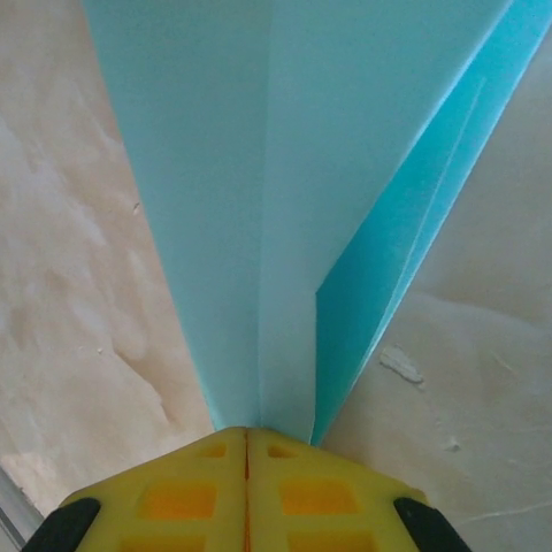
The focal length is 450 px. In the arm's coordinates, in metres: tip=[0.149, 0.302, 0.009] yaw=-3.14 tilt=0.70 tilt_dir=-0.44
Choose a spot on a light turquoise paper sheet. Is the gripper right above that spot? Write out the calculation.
Light turquoise paper sheet: pixel (258, 173)
Where the gripper would land: (255, 447)
Offset right in the image ≈ -0.001 m
Offset up in the image ≈ 0.056 m
Image right, in the arm's axes = (cos(yaw), sin(yaw)) = (cos(-3.14), sin(-3.14)) = (-1.000, -0.002)
Image up, in the arm's axes = (-sin(yaw), cos(yaw)) = (0.002, -1.000)
Move = offset right × image right + offset up × image up = -0.001 × (-1.000, -0.002) + 0.056 × (0.002, -1.000) = (0.001, -0.056) m
Target = tip + move = (0.149, 0.302) + (0.001, -0.056) = (0.150, 0.246) m
Length of the move = √(0.001² + (-0.056)²) = 0.056 m
Lined up (within 0.02 m)? 0.056 ≥ 0.02, so no
